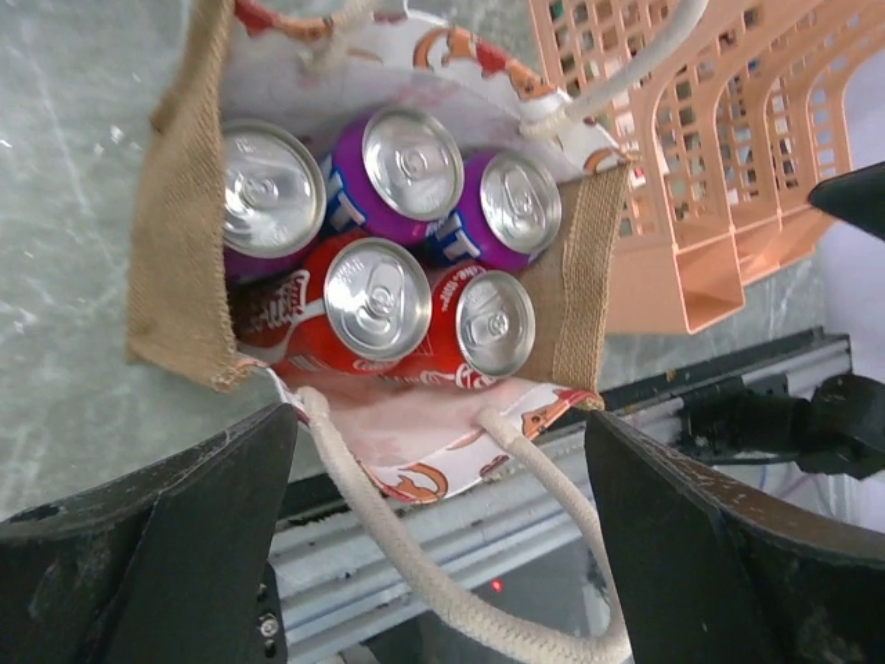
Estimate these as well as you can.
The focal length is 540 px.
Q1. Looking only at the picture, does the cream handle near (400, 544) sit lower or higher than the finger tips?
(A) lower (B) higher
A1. A

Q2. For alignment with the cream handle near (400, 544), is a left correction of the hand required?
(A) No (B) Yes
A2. B

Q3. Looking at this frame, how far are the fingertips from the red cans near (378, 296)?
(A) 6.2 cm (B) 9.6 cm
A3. B

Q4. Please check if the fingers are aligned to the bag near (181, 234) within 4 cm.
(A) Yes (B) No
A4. B

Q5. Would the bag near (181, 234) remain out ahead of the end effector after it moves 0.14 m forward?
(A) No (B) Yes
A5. A

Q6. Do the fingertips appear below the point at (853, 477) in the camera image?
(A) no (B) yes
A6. A

